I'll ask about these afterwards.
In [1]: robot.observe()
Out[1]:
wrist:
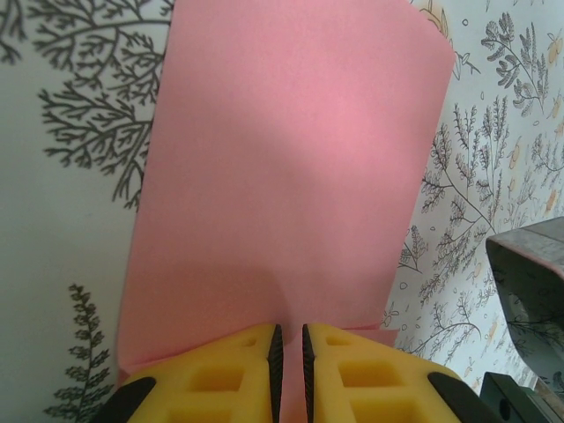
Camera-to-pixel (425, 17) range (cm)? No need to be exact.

about 10 centimetres

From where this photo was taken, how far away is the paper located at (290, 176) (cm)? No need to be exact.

about 8 centimetres

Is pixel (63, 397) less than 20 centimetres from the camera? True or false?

true

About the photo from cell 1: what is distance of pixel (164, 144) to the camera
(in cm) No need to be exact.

about 6 centimetres

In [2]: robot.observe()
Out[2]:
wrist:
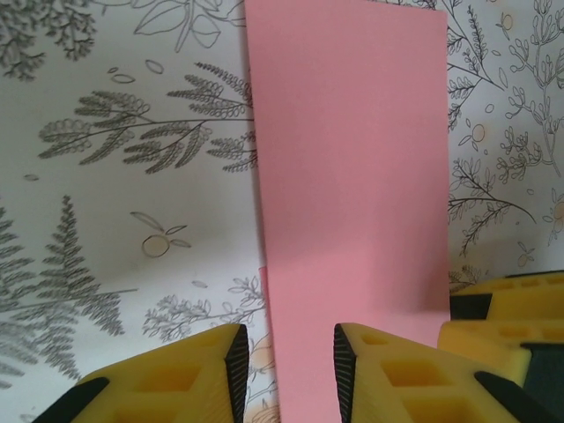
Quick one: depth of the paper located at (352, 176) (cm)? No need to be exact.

about 14 centimetres

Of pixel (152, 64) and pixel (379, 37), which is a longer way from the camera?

pixel (379, 37)

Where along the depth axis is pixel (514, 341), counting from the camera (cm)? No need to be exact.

about 12 centimetres

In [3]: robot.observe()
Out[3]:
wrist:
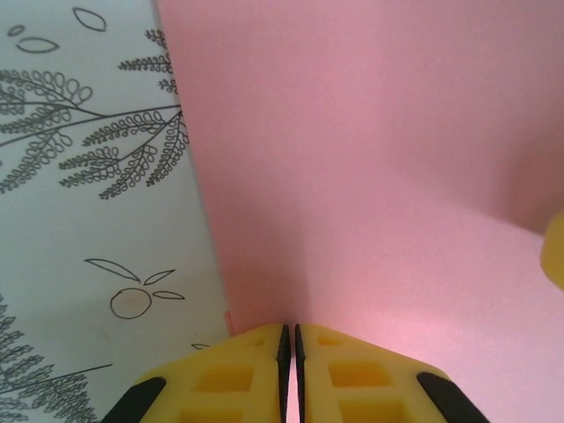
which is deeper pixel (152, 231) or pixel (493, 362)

pixel (493, 362)

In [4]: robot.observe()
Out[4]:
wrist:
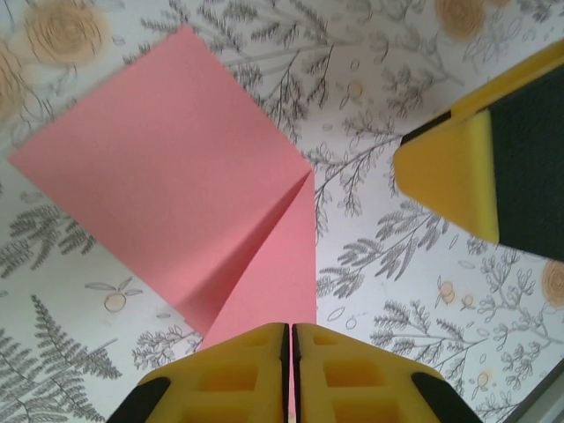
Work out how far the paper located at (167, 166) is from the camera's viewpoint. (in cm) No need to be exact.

about 16 centimetres

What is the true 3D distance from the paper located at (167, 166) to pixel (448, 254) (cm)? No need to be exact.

about 17 centimetres

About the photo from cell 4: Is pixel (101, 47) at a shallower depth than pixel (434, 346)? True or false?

true

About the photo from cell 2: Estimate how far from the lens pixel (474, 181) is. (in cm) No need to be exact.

about 18 centimetres

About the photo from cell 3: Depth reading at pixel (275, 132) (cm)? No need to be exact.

about 8 centimetres

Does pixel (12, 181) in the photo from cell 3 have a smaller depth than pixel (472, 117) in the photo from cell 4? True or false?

true

